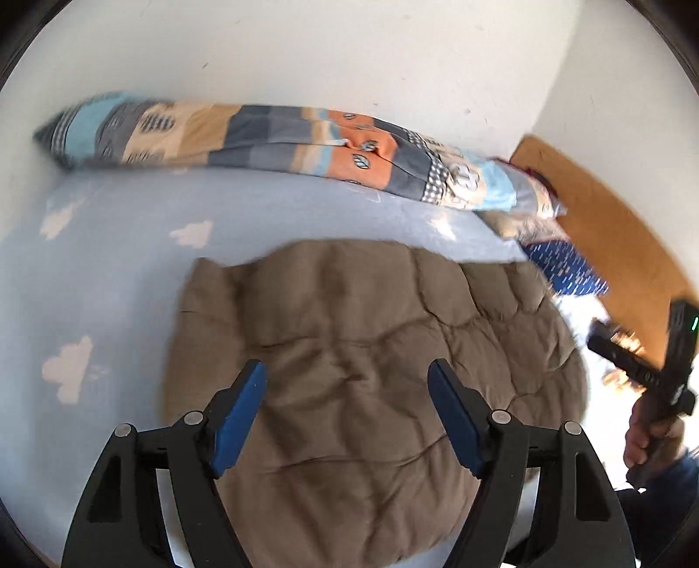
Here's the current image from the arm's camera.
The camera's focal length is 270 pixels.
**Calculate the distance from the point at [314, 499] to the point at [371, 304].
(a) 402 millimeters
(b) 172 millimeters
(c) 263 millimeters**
(b)

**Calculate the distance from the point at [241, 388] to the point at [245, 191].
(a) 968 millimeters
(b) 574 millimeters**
(b)

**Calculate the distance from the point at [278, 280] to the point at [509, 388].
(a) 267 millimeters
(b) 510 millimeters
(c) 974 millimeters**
(a)

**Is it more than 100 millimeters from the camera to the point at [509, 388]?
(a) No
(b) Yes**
(b)

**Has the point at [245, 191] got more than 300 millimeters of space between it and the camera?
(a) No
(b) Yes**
(b)

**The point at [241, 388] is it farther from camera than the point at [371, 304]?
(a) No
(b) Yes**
(a)

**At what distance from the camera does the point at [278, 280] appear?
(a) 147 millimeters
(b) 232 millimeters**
(b)

